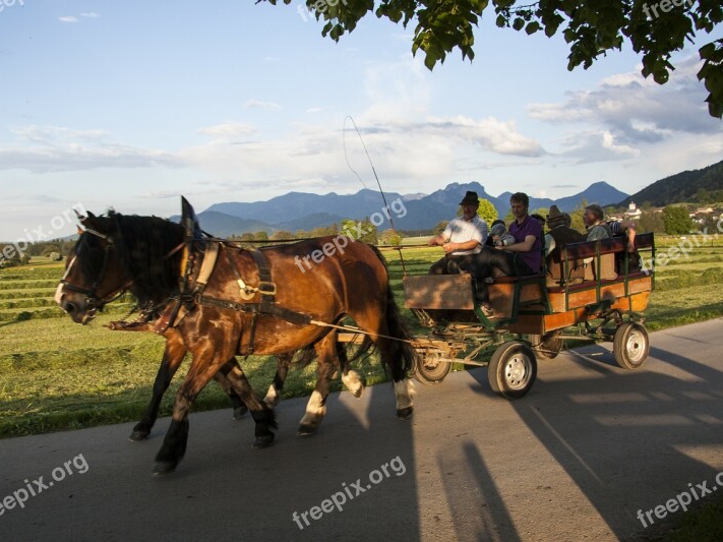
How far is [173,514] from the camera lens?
442cm

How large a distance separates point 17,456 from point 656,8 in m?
6.18

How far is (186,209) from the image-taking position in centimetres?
573

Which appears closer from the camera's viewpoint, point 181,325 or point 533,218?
point 181,325

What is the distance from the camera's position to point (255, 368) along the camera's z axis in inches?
421

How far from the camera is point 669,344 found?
1056cm

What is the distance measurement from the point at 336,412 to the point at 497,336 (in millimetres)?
2359

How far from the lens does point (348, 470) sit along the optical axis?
5.17m

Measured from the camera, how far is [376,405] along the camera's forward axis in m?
7.29

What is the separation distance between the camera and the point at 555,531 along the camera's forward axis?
3.97 metres

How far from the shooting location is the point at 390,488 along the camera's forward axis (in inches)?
187

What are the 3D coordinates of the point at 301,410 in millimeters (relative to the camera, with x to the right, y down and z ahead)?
(-687, 1599, 7254)

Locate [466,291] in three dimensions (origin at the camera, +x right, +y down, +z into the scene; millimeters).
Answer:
(1203, 234, 7206)

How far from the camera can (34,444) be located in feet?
19.5

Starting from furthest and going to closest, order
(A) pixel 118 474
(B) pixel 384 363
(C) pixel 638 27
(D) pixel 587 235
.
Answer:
(D) pixel 587 235
(B) pixel 384 363
(A) pixel 118 474
(C) pixel 638 27

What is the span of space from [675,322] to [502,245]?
22.6ft

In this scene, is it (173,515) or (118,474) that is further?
(118,474)

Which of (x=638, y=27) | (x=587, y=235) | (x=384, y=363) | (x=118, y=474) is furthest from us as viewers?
(x=587, y=235)

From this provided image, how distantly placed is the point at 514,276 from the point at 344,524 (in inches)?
161

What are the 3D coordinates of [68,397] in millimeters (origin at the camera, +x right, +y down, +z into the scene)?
(-3950, 1703, 8610)

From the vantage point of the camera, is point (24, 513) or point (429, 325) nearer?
point (24, 513)

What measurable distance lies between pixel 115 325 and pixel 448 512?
141 inches

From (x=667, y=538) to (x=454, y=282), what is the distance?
3.89 m
